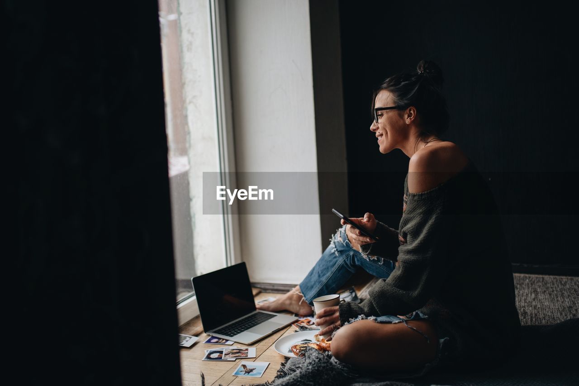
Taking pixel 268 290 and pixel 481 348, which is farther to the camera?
pixel 268 290

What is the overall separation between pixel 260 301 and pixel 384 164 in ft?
3.95

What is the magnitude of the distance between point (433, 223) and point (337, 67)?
1868 mm

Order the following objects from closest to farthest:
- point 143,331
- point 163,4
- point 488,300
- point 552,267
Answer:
point 143,331 < point 488,300 < point 163,4 < point 552,267

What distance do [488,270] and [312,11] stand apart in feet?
6.02

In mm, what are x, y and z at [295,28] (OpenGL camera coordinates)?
(34, 928, -2604)

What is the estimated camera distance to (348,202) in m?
3.13

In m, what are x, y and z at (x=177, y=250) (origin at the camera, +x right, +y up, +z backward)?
(-0.57, -0.29, -2.35)

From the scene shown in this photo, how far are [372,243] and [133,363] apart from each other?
1221 millimetres

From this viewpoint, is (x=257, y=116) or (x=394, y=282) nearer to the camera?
(x=394, y=282)

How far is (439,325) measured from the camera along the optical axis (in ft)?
4.82

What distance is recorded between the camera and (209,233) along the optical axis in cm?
271

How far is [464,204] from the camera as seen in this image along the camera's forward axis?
4.54ft

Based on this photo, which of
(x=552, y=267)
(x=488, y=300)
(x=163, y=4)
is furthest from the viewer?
(x=552, y=267)

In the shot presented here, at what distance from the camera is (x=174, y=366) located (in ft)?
2.59

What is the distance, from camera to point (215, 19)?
2.69 meters

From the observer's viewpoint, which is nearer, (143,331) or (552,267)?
(143,331)

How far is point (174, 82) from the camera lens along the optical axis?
2.41m

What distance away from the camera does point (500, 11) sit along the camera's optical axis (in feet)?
8.74

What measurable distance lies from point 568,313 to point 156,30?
82.3 inches

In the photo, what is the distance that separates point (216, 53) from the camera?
271 centimetres

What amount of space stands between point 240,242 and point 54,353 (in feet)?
7.36

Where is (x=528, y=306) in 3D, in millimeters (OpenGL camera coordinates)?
(1122, -534, -2172)
